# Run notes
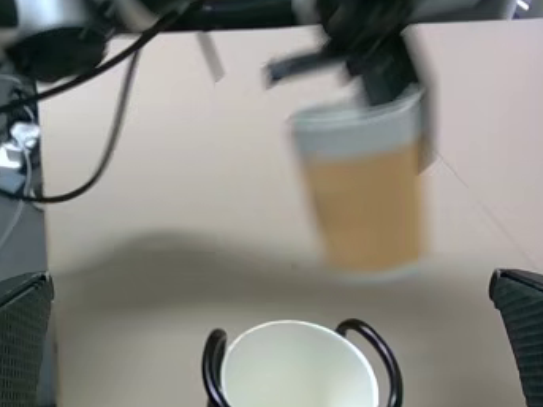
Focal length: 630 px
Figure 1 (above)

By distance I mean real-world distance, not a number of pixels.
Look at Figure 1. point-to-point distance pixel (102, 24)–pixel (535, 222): 15.8 inches.
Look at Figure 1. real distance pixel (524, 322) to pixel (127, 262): 15.9 inches.
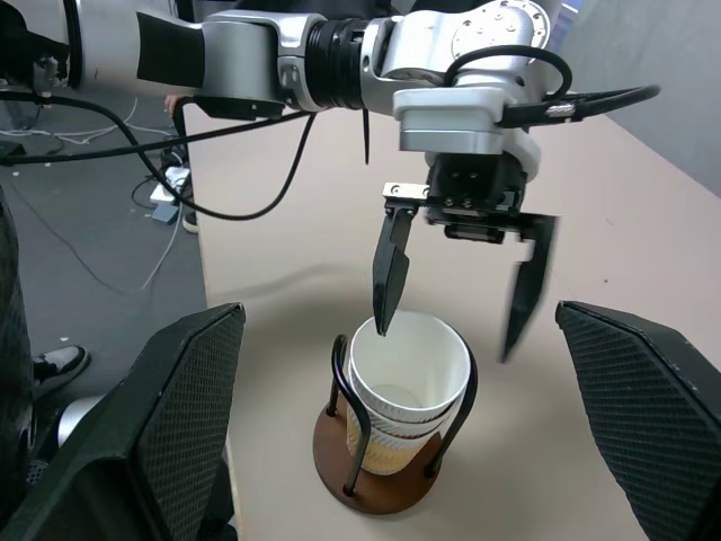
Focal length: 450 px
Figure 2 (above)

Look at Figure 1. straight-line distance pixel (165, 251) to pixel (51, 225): 3.9 inches.
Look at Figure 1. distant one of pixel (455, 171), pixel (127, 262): Pixel (455, 171).
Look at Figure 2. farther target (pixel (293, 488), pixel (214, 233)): Pixel (214, 233).
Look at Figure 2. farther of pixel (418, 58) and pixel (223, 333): Pixel (418, 58).
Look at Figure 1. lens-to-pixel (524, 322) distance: 3.9 inches.
